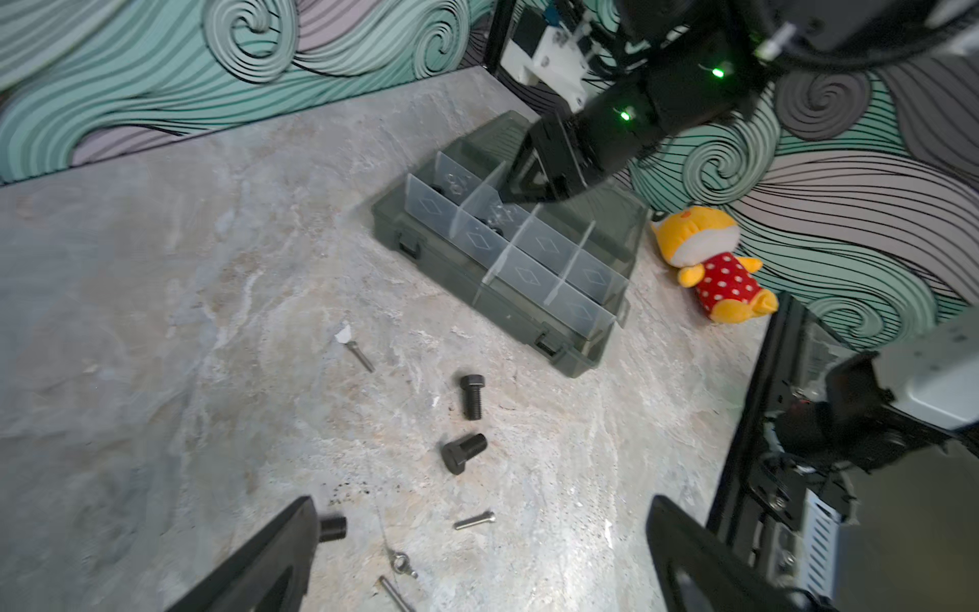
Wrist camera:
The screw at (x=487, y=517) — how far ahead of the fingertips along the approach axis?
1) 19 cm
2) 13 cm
2
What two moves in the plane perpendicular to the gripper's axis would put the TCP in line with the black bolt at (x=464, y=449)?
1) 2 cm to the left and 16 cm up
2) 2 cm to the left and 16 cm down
2
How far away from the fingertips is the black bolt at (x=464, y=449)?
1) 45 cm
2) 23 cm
2
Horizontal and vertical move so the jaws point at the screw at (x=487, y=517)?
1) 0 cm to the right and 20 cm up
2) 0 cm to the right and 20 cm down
2
